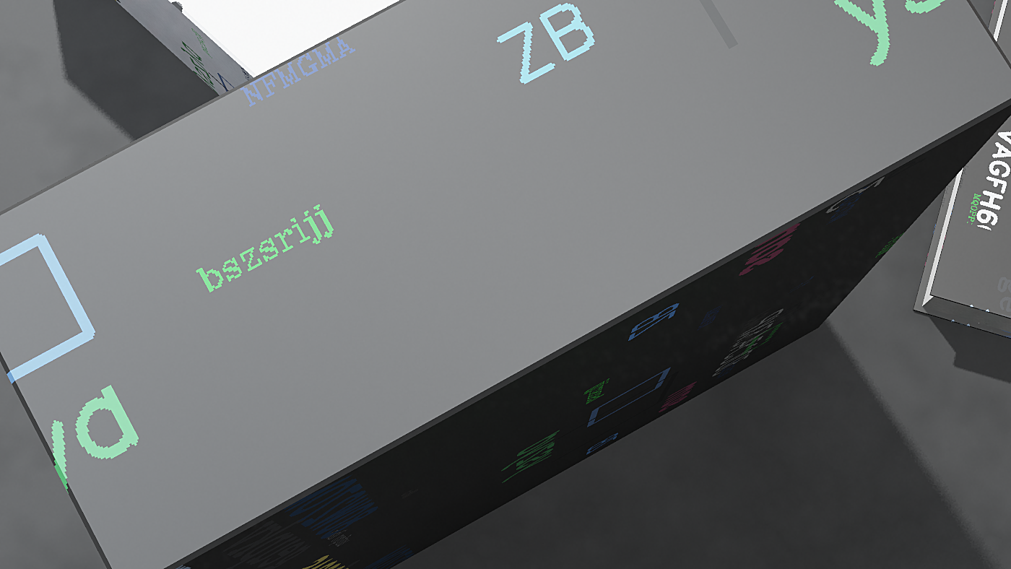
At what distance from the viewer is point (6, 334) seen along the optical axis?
0.30m

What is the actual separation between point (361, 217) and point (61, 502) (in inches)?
9.23

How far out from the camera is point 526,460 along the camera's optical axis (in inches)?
16.73

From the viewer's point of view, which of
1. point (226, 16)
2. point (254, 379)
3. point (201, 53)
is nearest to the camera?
point (254, 379)

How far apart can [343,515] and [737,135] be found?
9.9cm

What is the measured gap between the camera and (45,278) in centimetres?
29.9

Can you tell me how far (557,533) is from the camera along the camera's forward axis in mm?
503

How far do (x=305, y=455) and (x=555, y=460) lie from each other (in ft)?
0.58

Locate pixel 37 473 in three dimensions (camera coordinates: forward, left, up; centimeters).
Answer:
(50.6, 12.3, -5.0)

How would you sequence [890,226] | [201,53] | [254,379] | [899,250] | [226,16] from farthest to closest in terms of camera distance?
1. [899,250]
2. [201,53]
3. [226,16]
4. [890,226]
5. [254,379]

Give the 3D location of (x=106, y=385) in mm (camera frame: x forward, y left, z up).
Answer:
(296, 61, -16)

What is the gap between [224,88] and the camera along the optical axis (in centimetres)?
50.7

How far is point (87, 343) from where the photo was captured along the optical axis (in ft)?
0.97

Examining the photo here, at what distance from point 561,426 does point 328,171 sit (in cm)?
11.3

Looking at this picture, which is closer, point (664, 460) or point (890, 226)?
point (890, 226)

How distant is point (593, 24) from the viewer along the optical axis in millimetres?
307

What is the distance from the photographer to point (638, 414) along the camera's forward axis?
0.47 metres

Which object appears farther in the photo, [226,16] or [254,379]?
[226,16]

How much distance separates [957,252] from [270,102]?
246mm

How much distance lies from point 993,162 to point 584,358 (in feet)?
0.72

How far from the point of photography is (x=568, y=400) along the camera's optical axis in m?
0.36

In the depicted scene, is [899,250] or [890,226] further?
[899,250]

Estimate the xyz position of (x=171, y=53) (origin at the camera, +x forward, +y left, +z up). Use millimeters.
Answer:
(529, 92, 63)
